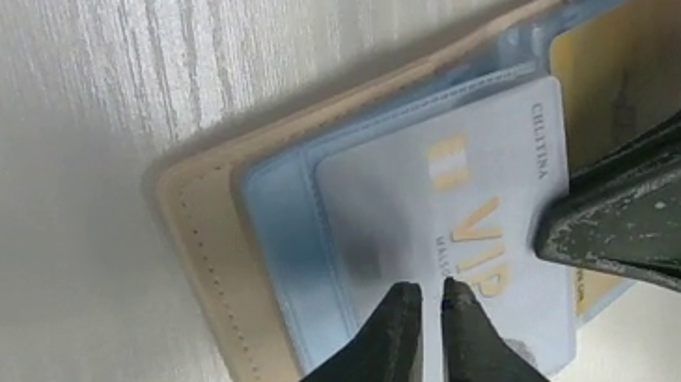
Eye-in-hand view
From the fingertips, the distance to the pale blue credit card at 439,200 comes to two centimetres.
